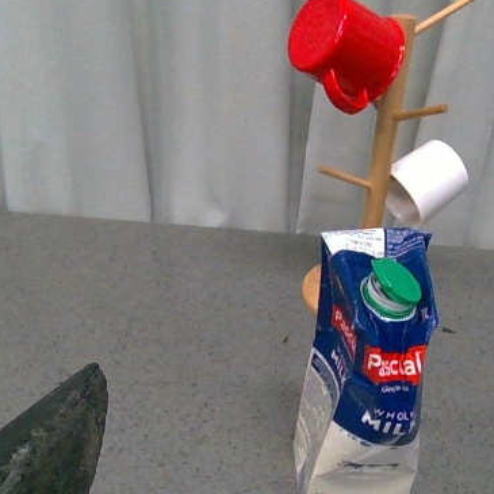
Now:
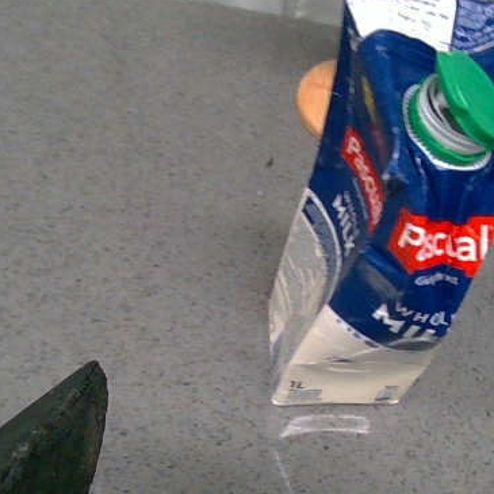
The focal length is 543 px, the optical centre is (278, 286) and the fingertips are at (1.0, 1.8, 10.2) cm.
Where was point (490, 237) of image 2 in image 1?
[421, 358]
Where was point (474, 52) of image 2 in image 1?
[398, 256]
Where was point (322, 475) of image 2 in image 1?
out of view
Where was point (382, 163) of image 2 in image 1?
[351, 321]
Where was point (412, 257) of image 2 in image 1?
[376, 374]
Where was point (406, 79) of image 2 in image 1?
[361, 274]
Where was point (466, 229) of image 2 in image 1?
[407, 355]
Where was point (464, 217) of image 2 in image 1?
[406, 348]
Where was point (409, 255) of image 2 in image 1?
[374, 373]
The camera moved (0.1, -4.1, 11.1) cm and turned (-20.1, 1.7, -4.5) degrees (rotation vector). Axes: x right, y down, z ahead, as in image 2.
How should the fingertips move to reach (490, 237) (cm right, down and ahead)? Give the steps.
Match in image 1: (421, 358)
Lens distortion: small
With the camera's turn undone = (421, 358) rotated by (20.1, -1.7, 4.5) degrees = (407, 176)
Disparity in x = 407 - 490 = -83 px
Pixels from centre = 407 - 278 = 129 px
Depth = (focal length * move right - pixels from centre * move ahead) / disparity = (543 * 0.1 - 129 * 11.1) / (-83) = (54.3 - 1431.9) / (-83) = -1377.6 / (-83) = 16.6 cm
Right of the camera = (x - centre x) * depth / focal length = (490 - 278) * 16.6 / 543 = 6.5 cm
Down from the camera = (y - centre y) * depth / focal length = (237 - 286) * 16.6 / 543 = -1.5 cm
Offset = (right, down, depth) - fingertips = (6.5, -1.5, 16.6) - (1.0, 1.8, 10.2) = (5.5, -3.3, 6.4) cm
Would the fingertips close on that exact spot? no
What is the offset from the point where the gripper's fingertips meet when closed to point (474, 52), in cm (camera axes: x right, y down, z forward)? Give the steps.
Match in image 1: (398, 256)
Lens distortion: small
With the camera's turn undone = (398, 256) rotated by (20.1, -1.7, 4.5) degrees = (400, 64)
Disparity in x = 400 - 474 = -74 px
Pixels from centre = 400 - 278 = 122 px
Depth = (focal length * move right - pixels from centre * move ahead) / disparity = (543 * 0.1 - 122 * 11.1) / (-74) = (54.3 - 1354.2) / (-74) = -1299.9 / (-74) = 17.6 cm
Right of the camera = (x - centre x) * depth / focal length = (474 - 278) * 17.6 / 543 = 6.4 cm
Down from the camera = (y - centre y) * depth / focal length = (52 - 286) * 17.6 / 543 = -7.6 cm
Offset = (right, down, depth) - fingertips = (6.4, -7.6, 17.6) - (1.0, 1.8, 10.2) = (5.4, -9.4, 7.4) cm
Would the fingertips close on that exact spot? no
